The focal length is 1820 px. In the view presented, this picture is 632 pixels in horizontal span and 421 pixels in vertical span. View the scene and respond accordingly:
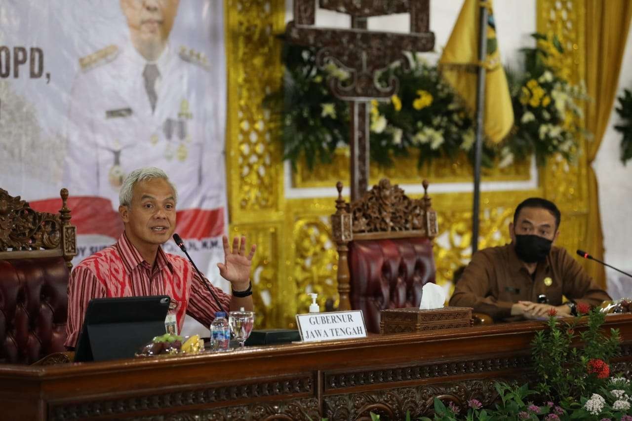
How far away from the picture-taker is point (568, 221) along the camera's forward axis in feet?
43.2

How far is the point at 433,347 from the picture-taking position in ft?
17.7

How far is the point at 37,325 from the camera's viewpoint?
634 cm

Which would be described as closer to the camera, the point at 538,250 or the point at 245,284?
the point at 245,284

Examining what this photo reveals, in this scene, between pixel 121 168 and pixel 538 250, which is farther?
pixel 121 168

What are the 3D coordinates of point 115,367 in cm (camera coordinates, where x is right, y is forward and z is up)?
(-47, 429, -37)

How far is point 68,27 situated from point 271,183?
6.66ft

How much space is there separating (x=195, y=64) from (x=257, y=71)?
0.57 meters

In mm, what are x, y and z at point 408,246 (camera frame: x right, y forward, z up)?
(408, 8055, -158)

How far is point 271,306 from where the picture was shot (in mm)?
10820

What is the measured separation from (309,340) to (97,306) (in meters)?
0.76

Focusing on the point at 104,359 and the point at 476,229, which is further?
the point at 476,229

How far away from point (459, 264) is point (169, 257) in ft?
20.0

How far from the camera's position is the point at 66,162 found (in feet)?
30.5

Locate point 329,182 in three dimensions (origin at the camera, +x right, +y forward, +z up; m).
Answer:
(0.08, 11.12, 0.17)

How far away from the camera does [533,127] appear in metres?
12.0

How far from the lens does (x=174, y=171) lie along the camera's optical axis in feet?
33.0

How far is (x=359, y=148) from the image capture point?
9.87 m

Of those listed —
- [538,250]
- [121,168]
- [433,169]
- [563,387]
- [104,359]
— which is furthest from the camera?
[433,169]

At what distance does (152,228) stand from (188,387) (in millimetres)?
1368

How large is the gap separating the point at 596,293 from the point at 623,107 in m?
5.83

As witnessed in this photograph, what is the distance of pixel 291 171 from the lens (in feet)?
35.8

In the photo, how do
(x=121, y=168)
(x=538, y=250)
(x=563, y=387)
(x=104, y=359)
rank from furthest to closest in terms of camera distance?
(x=121, y=168) > (x=538, y=250) > (x=563, y=387) > (x=104, y=359)
